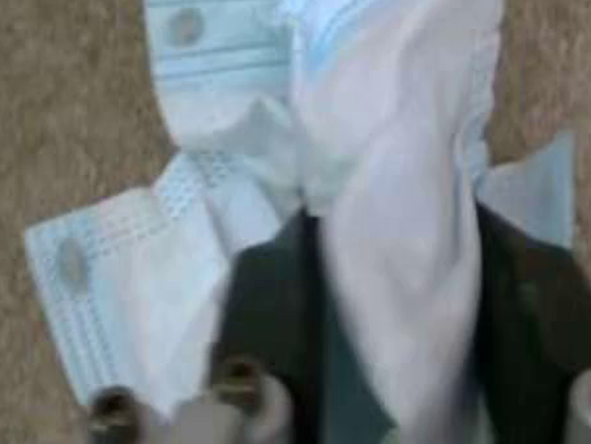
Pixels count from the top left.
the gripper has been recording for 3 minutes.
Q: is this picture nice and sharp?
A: no, it's pretty blurry and lacks fine detail.
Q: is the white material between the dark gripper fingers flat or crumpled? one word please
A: crumpled
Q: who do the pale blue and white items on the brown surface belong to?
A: i can't tell who owns them from the photo.
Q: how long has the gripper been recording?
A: 3 minutes
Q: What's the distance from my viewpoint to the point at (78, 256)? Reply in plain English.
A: The depth is 0.136 m.
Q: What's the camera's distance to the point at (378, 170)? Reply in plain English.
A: Looks like 0.110 m.
